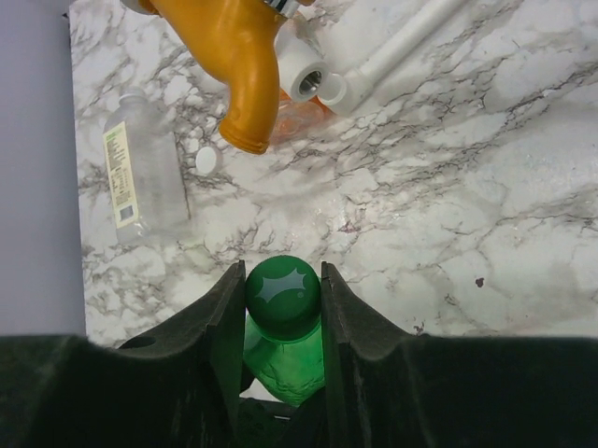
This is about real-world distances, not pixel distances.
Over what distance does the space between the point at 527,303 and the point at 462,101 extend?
0.208m

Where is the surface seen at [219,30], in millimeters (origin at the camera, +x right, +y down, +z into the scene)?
(-29, -69, 128)

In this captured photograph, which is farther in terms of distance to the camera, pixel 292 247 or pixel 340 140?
pixel 292 247

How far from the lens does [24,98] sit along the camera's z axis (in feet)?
2.152

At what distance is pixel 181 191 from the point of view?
53.8 cm

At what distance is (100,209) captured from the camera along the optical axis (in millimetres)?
643

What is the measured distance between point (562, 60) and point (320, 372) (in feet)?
1.154

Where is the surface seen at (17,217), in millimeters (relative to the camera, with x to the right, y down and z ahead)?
(-487, -17, 619)

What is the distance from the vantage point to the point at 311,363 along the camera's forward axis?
0.618ft

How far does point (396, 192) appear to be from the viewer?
399 mm

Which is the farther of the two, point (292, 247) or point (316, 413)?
point (292, 247)

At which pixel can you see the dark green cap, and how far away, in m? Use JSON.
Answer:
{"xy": [283, 287], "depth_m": 0.135}

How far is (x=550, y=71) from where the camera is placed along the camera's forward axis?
1.096 ft

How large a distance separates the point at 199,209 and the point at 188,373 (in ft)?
1.583

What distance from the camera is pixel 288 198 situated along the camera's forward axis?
463 mm

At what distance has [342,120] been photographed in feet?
1.412

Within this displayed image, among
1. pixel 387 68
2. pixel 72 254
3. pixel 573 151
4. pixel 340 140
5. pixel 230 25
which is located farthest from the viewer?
pixel 72 254

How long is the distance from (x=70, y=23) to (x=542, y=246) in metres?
0.869
